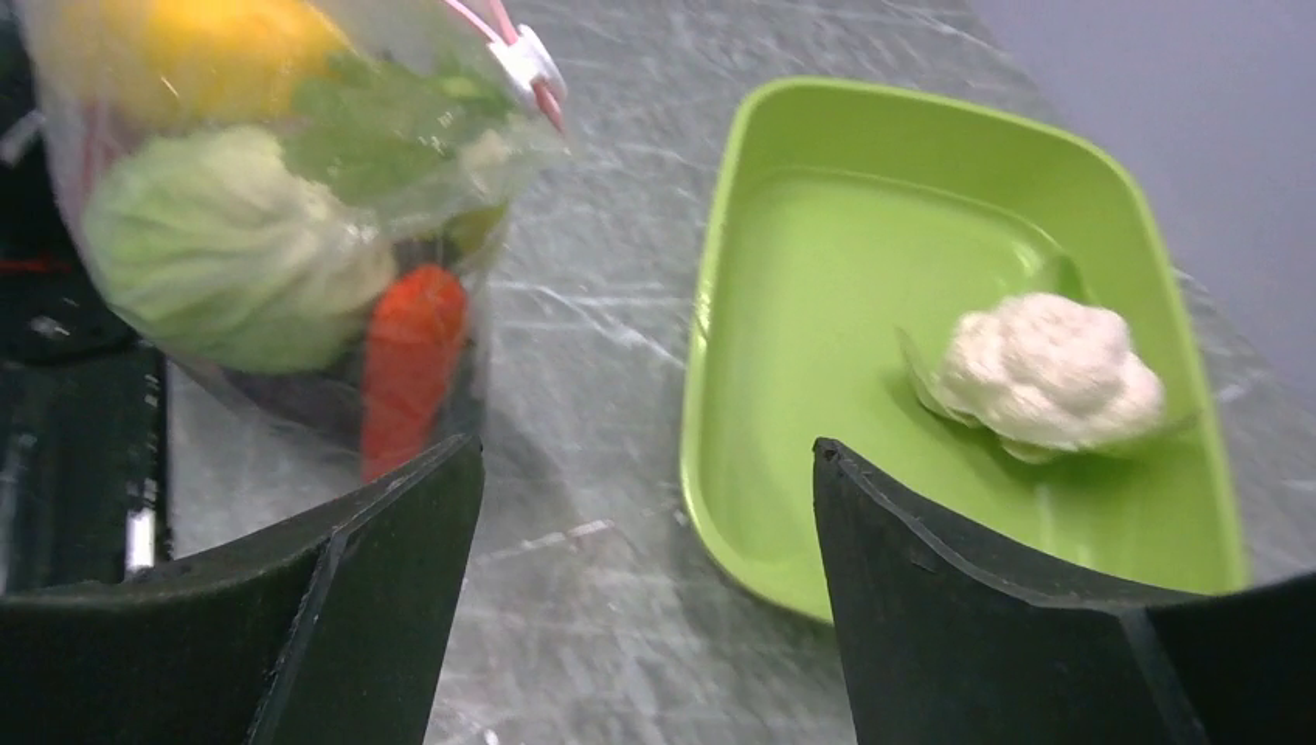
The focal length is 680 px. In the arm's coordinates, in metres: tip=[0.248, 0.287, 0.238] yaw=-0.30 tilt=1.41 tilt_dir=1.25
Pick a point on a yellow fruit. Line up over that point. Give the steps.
Yellow fruit: at (190, 61)
Where the gripper would land: (606, 634)
Offset right in the image: about -0.158 m
Offset up in the image: about 0.149 m
Image right, in the arm's axes = (cos(yaw), sin(yaw)) = (cos(-0.30), sin(-0.30)) = (0.955, -0.296)
Image up, in the arm's axes = (-sin(yaw), cos(yaw)) = (0.296, 0.955)
Move = offset right * image right + offset up * image up = -0.158 * (0.955, -0.296) + 0.149 * (0.296, 0.955) = (-0.107, 0.189) m
Target = tip + move = (0.248, 0.287) + (-0.107, 0.189) = (0.141, 0.476) m
Distance to move = sqrt((-0.107)^2 + 0.189^2) = 0.217 m
Lined up before the move (within 0.02 m)? 0.217 >= 0.02, so no
